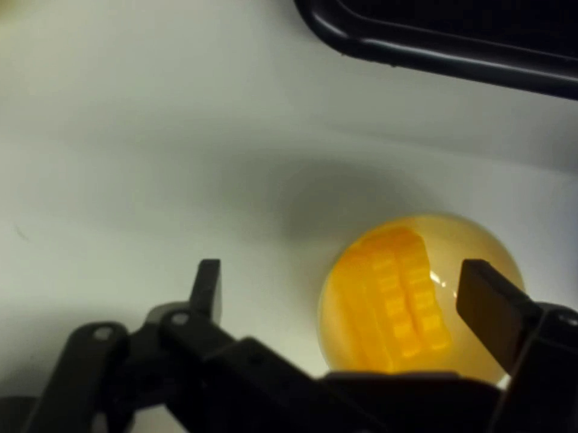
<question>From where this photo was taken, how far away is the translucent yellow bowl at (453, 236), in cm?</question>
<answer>The depth is 19.4 cm.</answer>
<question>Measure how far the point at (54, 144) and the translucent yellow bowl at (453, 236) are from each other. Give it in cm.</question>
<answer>18.1 cm</answer>
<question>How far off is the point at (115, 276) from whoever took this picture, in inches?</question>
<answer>Depth: 8.0 in.</answer>
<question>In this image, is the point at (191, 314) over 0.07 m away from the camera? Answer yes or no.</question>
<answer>Yes.</answer>
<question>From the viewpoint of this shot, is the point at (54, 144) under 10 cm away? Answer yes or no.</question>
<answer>No.</answer>
